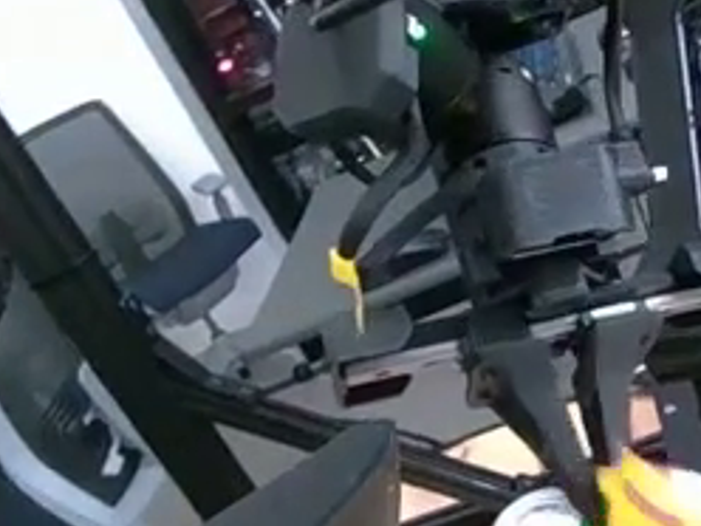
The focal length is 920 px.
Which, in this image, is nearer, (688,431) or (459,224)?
(459,224)

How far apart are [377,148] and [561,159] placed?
0.253 feet

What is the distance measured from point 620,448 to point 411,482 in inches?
12.68

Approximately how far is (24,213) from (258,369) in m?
0.571

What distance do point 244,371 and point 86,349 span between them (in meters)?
0.523

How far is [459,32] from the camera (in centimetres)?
38.0

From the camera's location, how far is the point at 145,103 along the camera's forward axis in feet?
11.790

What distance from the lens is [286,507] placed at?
8.2 cm

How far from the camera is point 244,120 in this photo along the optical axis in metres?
3.810

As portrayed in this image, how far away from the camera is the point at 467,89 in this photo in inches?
14.73

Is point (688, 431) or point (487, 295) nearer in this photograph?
point (487, 295)

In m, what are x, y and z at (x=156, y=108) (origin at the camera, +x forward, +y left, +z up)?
(3.618, 0.689, 0.567)

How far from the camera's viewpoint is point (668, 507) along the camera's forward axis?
312 mm

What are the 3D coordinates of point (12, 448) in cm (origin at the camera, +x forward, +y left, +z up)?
(174.5, 58.3, -33.0)

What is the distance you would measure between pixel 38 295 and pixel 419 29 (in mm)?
353

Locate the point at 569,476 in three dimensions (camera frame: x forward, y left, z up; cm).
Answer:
(33.2, -8.2, -8.0)

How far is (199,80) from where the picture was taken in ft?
12.249

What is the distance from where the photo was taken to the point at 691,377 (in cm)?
57.8

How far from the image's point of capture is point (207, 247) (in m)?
3.420

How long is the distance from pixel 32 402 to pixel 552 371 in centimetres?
164.8
